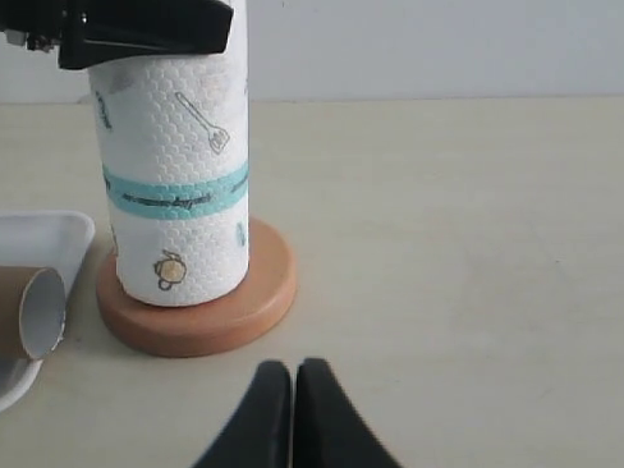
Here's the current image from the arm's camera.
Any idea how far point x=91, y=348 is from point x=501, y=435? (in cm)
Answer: Best guess: 23.3 cm.
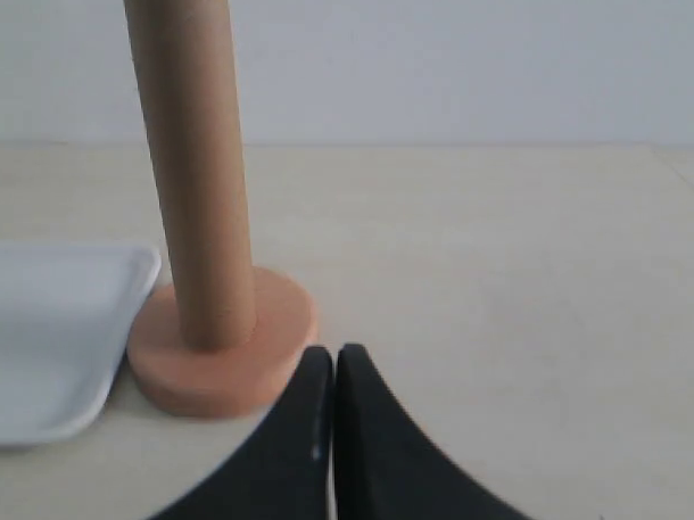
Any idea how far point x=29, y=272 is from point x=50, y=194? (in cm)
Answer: Best guess: 14.8 cm.
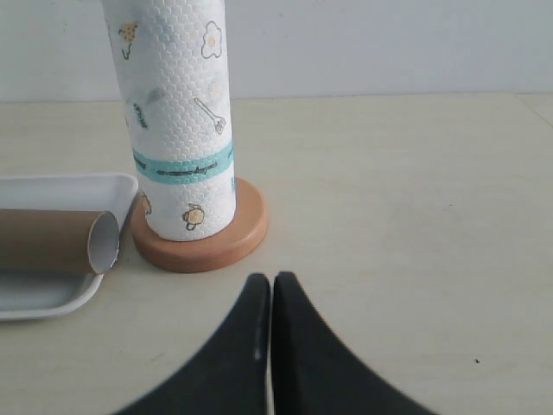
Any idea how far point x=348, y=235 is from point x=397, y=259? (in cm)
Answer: Best guess: 5.0 cm.
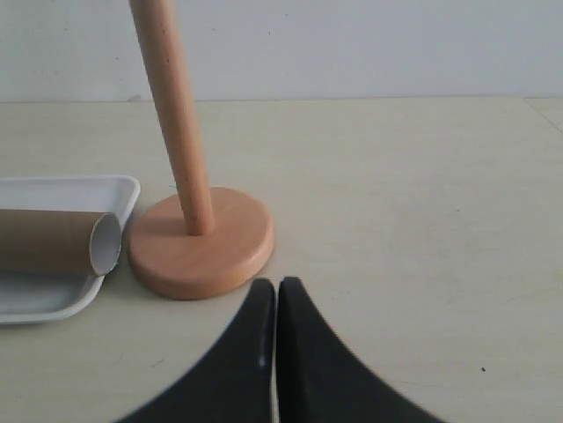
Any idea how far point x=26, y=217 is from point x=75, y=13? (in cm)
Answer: Best guess: 37.5 cm.
